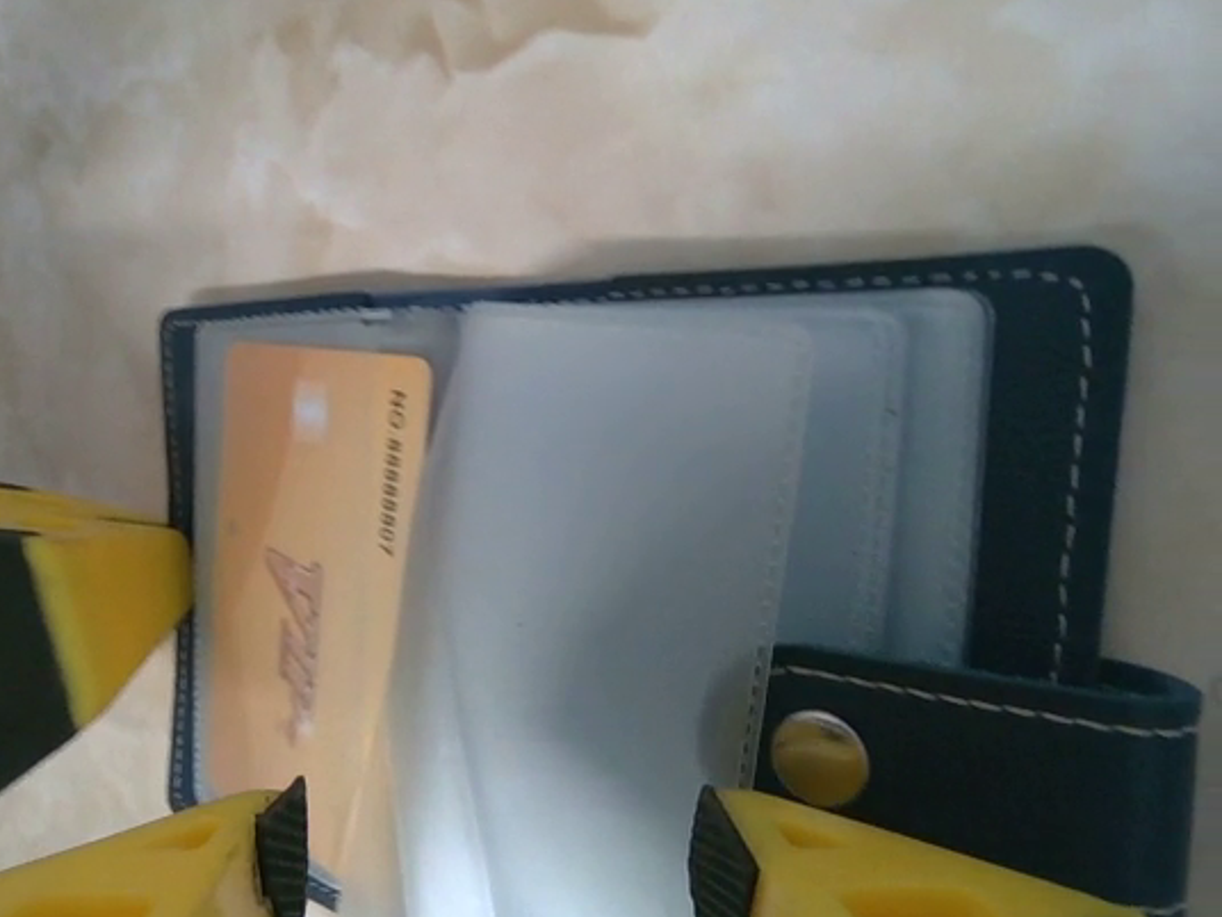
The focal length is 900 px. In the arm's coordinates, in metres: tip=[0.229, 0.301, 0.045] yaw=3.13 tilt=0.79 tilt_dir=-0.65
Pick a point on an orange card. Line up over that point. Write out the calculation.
Orange card: at (322, 452)
Going straight down, the gripper lands at: (631, 768)
Error right in the image ≈ -0.055 m
Error up in the image ≈ 0.041 m
Image right, in the arm's axes = (cos(yaw), sin(yaw)) = (cos(3.13), sin(3.13)) = (-1.000, 0.012)
Image up, in the arm's axes = (-sin(yaw), cos(yaw)) = (-0.012, -1.000)
Move = error right × image right + error up × image up = -0.055 × (-1.000, 0.012) + 0.041 × (-0.012, -1.000) = (0.055, -0.042) m
New position = tip + move = (0.229, 0.301) + (0.055, -0.042) = (0.284, 0.259) m
Distance to move = √(0.055² + (-0.042)²) = 0.069 m
Lined up before moving (within 0.02 m)? 0.069 ≥ 0.02, so no
